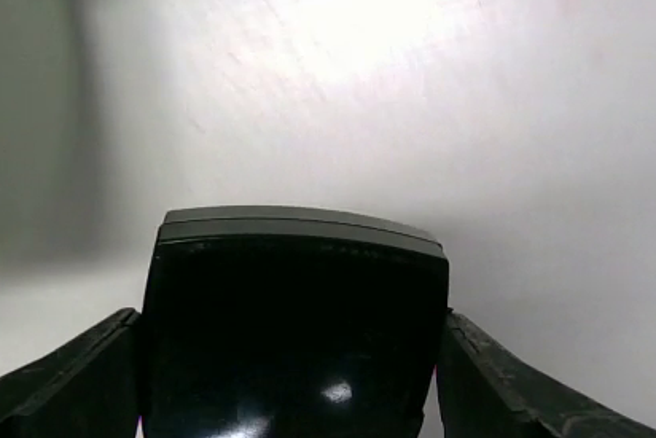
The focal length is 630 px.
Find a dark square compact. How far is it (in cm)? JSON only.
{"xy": [288, 330], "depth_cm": 13.9}
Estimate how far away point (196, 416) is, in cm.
14.6
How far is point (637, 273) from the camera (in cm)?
23.8
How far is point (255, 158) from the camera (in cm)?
25.0
